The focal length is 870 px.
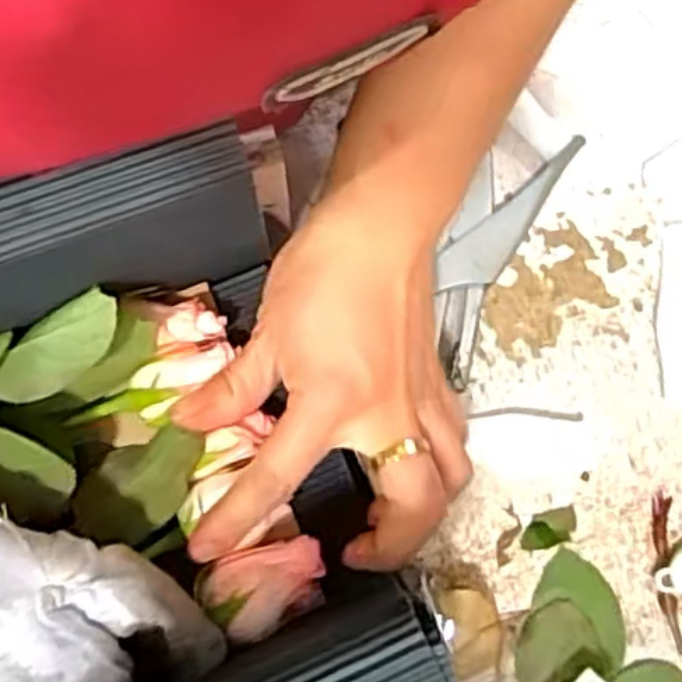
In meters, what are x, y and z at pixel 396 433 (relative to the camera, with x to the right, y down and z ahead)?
(0.020, 0.031, 0.317)

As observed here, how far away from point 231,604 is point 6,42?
0.789ft

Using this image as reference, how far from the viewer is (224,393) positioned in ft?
1.127

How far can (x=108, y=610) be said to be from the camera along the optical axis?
296mm

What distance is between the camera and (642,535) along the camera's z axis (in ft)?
1.413

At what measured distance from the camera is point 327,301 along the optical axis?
1.044 ft

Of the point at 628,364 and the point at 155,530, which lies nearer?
the point at 155,530

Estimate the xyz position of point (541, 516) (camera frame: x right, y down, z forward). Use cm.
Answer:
(9.5, 8.0, 42.9)

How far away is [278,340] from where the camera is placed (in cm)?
33.3

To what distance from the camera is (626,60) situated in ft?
1.486

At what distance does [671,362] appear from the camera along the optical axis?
439mm

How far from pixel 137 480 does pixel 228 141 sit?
160 millimetres

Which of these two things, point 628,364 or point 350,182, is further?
point 628,364

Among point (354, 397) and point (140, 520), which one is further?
point (140, 520)

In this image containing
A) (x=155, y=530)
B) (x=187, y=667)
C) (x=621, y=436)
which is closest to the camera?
(x=187, y=667)

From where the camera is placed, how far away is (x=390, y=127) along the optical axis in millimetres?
306

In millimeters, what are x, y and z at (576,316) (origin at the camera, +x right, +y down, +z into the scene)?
(119, -14, 443)

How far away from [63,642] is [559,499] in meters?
0.239

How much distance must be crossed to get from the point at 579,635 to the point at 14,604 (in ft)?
0.837

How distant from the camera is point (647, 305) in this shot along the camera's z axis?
0.442 m

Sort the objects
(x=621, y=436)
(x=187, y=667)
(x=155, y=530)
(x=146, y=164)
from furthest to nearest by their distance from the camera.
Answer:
(x=621, y=436) > (x=155, y=530) > (x=187, y=667) > (x=146, y=164)

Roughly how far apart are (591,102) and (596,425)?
167 millimetres

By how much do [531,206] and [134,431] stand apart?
0.213 metres
